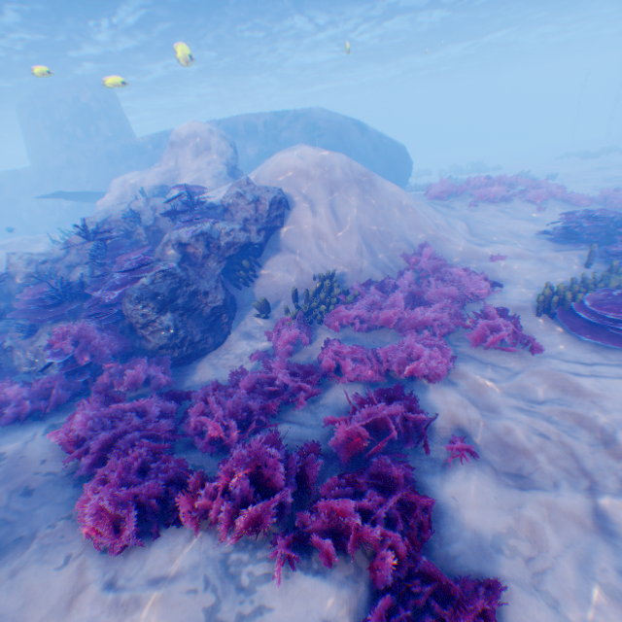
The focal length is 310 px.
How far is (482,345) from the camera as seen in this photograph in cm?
630

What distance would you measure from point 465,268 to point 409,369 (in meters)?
4.64

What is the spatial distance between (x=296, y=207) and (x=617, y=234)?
9351mm

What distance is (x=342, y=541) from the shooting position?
9.89 feet

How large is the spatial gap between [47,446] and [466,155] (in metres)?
66.7

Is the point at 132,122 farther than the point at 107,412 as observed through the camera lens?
Yes

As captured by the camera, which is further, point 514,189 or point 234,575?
point 514,189

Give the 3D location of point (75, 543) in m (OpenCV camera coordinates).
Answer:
(-2.42, 2.39, 3.20)

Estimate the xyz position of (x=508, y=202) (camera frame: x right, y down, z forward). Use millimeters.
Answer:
(8709, -4772, 13695)

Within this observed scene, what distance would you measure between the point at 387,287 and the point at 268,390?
15.3 feet

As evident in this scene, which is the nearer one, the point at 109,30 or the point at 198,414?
the point at 198,414

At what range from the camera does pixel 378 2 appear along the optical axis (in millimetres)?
21922

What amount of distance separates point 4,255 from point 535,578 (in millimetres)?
17853

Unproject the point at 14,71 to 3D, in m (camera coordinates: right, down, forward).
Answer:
(-23.08, -18.62, 24.17)

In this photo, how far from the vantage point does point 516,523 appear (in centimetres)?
340

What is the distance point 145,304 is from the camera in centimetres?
627

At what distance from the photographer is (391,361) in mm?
5820

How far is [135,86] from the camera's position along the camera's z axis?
32.8 m

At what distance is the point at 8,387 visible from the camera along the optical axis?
568cm

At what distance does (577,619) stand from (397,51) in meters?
44.9

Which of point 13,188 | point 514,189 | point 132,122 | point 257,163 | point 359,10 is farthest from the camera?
point 132,122

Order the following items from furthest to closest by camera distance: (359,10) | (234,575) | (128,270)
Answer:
(359,10) → (128,270) → (234,575)

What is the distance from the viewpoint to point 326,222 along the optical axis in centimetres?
907
